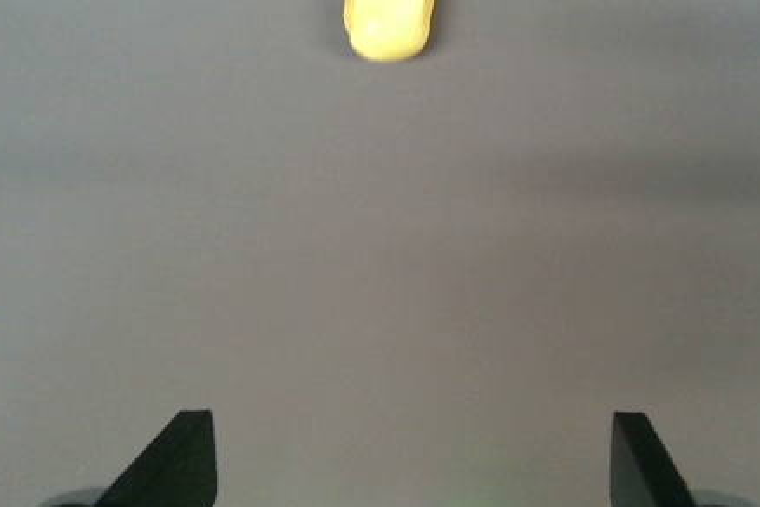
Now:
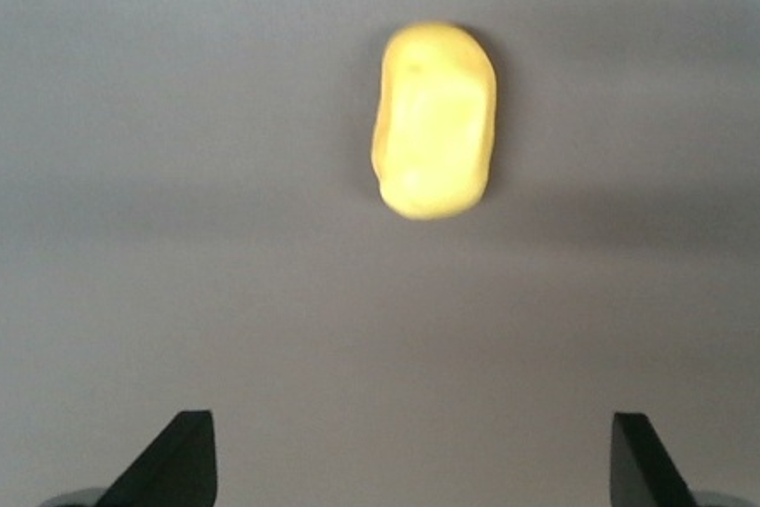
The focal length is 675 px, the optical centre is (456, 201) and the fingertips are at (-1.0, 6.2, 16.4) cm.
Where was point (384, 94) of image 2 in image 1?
out of view
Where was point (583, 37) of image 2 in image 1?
out of view
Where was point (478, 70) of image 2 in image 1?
out of view
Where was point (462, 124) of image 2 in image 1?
out of view
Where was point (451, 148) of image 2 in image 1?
[402, 3]
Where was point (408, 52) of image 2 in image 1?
out of view
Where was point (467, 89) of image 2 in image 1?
out of view
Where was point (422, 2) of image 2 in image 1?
out of view
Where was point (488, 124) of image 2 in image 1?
out of view
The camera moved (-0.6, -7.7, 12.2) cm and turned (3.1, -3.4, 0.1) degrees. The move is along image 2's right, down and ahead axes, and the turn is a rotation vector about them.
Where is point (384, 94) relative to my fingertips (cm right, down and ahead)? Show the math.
Match in image 1: out of view, so can't triangulate
Depth ≈ 31.3 cm
Right of the camera = (x - centre x) * depth / focal length = (384 - 456) * 31.3 / 675 = -3.3 cm
Down from the camera = (y - centre y) * depth / focal length = (94 - 201) * 31.3 / 675 = -5.0 cm
From the fingertips = (right, down, depth) - fingertips = (-3.3, -5.0, 31.3) - (-1.0, 6.2, 16.4) = (-2.3, -11.2, 14.9) cm
Between the fingers? no
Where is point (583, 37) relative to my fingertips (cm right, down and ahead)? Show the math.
Match in image 1: out of view, so can't triangulate
Depth ≈ 32.8 cm
Right of the camera = (x - centre x) * depth / focal length = (583 - 456) * 32.8 / 675 = 6.2 cm
Down from the camera = (y - centre y) * depth / focal length = (37 - 201) * 32.8 / 675 = -8.0 cm
From the fingertips = (right, down, depth) - fingertips = (6.2, -8.0, 32.8) - (-1.0, 6.2, 16.4) = (7.2, -14.2, 16.4) cm
Between the fingers? no
